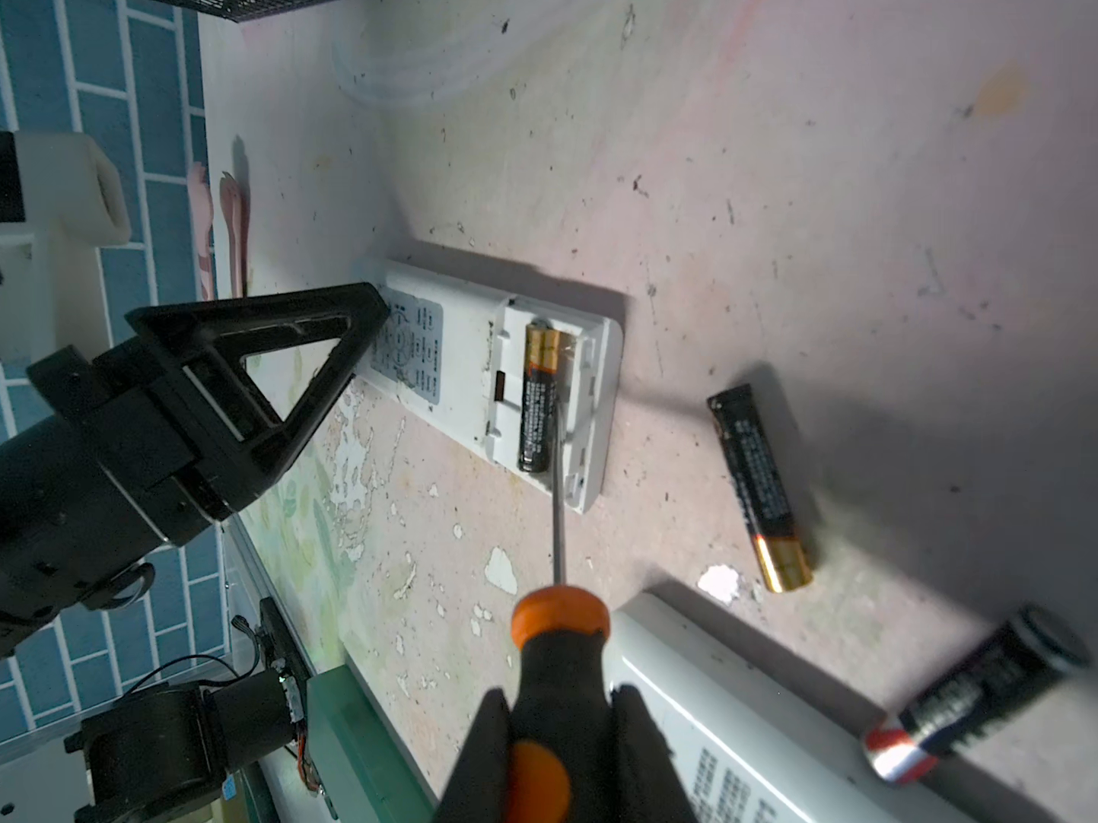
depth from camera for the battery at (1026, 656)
0.083 meters.
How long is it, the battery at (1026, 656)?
0.042 meters.
